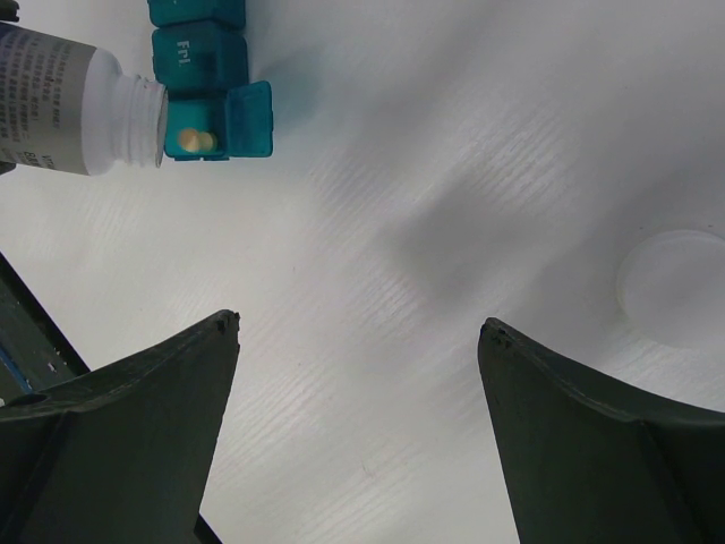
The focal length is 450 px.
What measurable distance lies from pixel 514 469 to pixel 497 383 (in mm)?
23

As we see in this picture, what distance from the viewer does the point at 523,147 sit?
0.169 m

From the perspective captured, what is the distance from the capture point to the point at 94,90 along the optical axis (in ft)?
0.534

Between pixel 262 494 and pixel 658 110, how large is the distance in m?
0.282

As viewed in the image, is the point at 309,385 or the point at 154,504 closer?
the point at 154,504

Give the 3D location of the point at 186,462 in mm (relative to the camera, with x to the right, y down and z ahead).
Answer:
(-44, 47, 108)

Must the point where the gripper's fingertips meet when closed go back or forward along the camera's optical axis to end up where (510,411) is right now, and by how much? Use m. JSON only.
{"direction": "back", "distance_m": 0.033}

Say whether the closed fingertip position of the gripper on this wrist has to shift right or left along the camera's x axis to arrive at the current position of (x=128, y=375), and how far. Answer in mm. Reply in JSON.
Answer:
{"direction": "left", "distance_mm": 46}

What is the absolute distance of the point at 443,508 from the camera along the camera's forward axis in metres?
0.220

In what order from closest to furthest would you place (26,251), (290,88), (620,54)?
(620,54)
(290,88)
(26,251)

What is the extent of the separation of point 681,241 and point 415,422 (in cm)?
13.5

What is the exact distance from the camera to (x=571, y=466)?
8.2 centimetres

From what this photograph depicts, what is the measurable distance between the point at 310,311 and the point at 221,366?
0.096 meters

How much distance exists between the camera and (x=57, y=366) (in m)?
0.340

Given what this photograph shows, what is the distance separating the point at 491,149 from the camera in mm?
174

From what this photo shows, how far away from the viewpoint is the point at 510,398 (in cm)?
11.6

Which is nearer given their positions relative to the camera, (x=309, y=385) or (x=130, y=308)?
(x=309, y=385)

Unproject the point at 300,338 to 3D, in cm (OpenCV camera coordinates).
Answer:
(-3.3, 3.5, 23.4)

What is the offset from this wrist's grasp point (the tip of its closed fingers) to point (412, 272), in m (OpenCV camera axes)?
(0.025, -0.018, 0.050)

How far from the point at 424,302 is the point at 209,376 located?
0.106 metres

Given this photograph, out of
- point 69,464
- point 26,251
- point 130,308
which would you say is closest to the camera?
point 69,464

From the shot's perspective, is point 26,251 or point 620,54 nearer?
point 620,54

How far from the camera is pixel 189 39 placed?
19.8 centimetres

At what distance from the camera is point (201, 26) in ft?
0.638

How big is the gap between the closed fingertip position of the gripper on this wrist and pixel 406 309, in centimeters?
6.0

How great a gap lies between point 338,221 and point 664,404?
0.155 meters

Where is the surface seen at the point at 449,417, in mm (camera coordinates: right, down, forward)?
(40, 68, 207)
